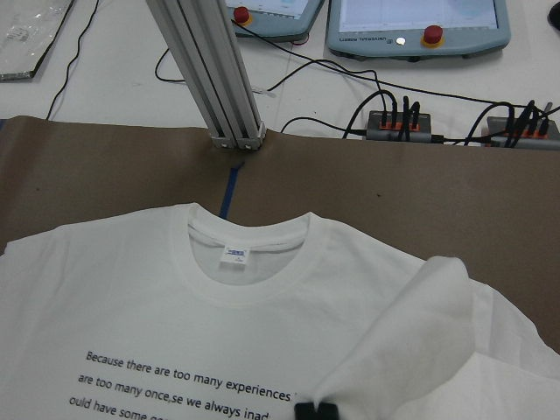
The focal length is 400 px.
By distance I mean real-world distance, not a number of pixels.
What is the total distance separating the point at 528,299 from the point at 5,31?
1.124 metres

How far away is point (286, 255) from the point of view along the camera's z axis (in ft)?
1.534

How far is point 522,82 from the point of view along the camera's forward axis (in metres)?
0.646

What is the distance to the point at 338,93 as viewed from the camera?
2.283 ft

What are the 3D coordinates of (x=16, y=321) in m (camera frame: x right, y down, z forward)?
(-0.315, 0.134, 0.480)

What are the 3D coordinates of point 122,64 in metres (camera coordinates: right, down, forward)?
(-0.320, -0.291, 0.814)

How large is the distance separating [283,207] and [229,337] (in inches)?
6.41

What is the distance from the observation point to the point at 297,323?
43.1 centimetres

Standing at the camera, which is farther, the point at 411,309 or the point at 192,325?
the point at 192,325

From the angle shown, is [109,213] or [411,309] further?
[109,213]

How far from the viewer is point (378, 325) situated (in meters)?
0.208

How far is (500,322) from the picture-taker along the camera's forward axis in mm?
400

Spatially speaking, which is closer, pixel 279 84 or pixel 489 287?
pixel 489 287

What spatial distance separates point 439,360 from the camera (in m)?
0.227

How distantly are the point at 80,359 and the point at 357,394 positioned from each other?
0.378 metres

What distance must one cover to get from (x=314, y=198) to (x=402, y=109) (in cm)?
26.6

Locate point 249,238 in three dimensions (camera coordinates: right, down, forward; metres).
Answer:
(-0.037, 0.036, 0.484)

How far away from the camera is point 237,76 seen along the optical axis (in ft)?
1.385

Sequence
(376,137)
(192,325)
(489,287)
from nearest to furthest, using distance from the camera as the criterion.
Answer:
(489,287) < (192,325) < (376,137)

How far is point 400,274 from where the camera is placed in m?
0.438

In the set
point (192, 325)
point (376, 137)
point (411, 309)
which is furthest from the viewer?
point (376, 137)

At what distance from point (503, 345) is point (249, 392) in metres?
0.253

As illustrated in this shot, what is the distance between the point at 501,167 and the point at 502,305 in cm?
16.6
